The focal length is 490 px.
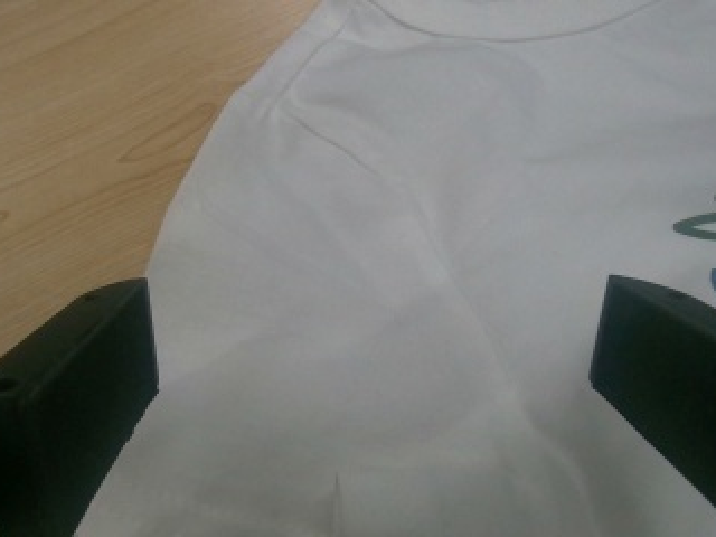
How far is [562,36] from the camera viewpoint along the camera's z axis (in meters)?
0.184

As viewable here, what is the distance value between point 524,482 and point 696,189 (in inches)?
4.19

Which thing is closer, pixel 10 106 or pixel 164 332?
pixel 164 332

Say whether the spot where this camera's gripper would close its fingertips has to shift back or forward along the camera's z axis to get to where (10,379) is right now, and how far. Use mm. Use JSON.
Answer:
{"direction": "back", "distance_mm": 58}

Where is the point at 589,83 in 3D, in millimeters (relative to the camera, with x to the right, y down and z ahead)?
(80, -64, 174)

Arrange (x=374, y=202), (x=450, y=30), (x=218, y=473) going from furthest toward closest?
1. (x=450, y=30)
2. (x=374, y=202)
3. (x=218, y=473)

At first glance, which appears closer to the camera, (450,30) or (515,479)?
(515,479)

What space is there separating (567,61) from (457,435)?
0.452 ft

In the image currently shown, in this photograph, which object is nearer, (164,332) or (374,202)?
(164,332)

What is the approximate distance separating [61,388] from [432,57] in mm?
162

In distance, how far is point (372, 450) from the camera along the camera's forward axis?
0.388 feet

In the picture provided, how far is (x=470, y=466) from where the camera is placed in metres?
0.118

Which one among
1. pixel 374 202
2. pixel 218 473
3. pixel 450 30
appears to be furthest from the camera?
pixel 450 30

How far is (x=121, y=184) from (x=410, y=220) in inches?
3.57

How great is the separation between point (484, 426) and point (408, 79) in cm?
11.7

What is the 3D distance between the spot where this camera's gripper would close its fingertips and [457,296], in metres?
0.035

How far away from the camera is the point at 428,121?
164mm

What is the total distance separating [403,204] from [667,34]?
0.412 ft

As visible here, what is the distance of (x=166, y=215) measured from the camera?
0.143 meters

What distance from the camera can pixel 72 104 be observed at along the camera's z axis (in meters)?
0.161

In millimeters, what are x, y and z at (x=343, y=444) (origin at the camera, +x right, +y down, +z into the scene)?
(-4, 43, 118)

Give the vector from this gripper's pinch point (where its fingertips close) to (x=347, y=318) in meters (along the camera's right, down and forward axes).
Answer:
(-0.004, 0.006, 0.018)

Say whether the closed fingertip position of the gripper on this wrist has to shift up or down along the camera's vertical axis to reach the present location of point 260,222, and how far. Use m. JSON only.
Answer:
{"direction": "up", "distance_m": 0.021}

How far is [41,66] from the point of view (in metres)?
0.168

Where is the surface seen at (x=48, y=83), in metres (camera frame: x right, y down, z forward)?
(-0.111, -0.066, 0.164)

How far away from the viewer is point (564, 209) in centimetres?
15.1

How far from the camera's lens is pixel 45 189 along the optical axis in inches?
5.73
